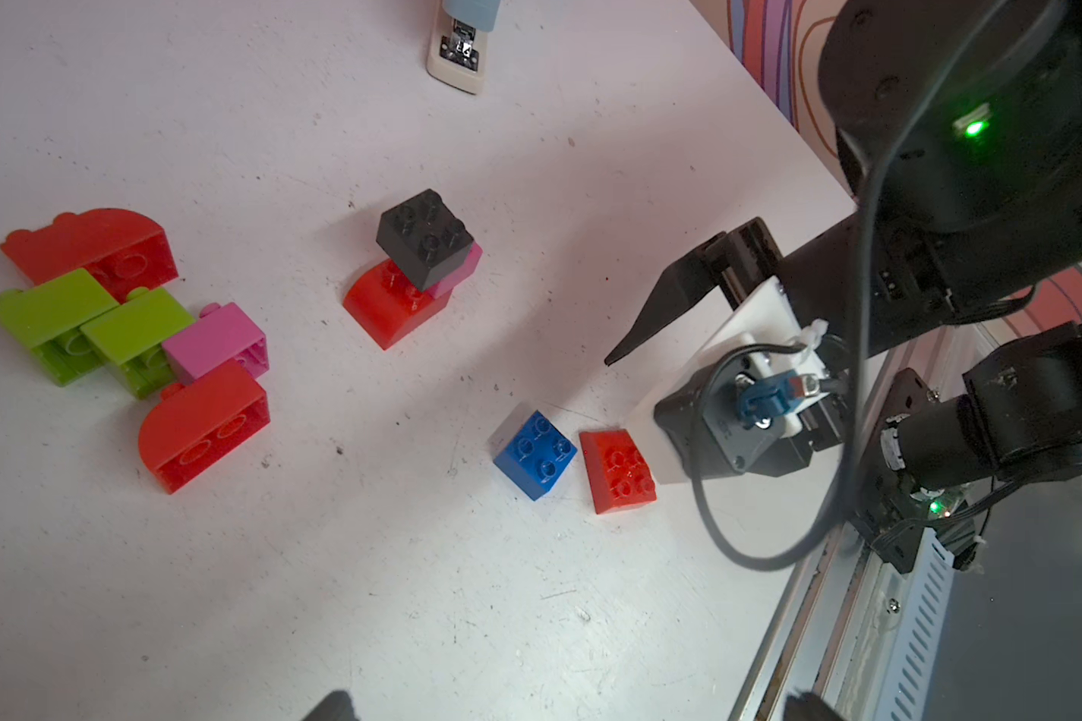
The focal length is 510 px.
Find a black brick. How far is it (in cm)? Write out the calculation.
Location: (425, 237)
Endpoints: (395, 263), (452, 213)
Apparent span = sqrt((452 - 395)^2 + (263 - 213)^2) = 76 px
Actual span: about 3.7 cm
Depth = focal length * actual span / apparent span = 510 * 3.7 / 76 = 24.8 cm
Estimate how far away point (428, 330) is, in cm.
28.8
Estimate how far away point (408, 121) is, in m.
0.332
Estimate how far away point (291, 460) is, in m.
0.235
